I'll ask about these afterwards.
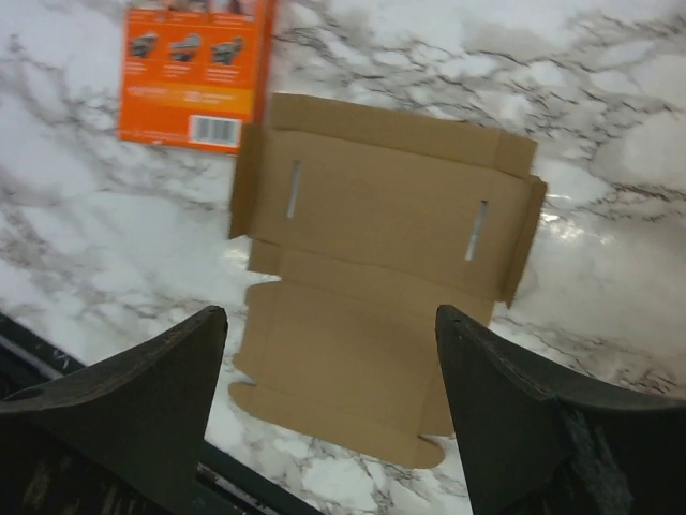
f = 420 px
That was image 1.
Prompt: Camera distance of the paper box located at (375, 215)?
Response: The camera is 28.6 centimetres from the paper box located at (375, 215).

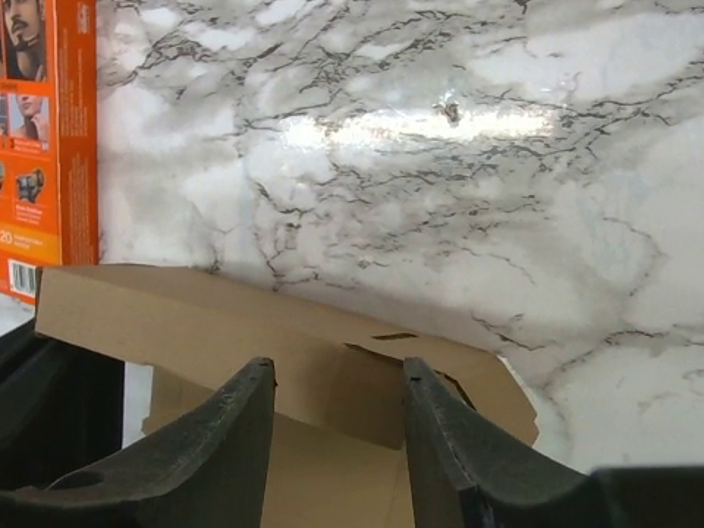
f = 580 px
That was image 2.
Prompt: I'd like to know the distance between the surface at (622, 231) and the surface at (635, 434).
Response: 7.4 centimetres

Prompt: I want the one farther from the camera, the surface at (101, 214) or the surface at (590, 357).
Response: The surface at (101, 214) is the farther one.

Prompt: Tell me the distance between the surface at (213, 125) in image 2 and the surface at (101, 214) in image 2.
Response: I get 9.0 centimetres.

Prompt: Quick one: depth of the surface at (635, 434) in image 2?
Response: I'd say 20.2 centimetres.

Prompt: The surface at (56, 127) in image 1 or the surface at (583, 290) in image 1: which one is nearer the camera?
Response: The surface at (583, 290) in image 1 is closer.

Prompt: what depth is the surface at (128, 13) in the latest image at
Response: The camera is 28.1 centimetres from the surface at (128, 13) in the latest image.

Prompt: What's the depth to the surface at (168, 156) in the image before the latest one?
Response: It's 31.4 centimetres away.

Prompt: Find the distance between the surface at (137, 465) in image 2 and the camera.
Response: Looks like 8.0 centimetres.

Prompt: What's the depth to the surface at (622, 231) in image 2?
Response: Estimated at 19.5 centimetres.

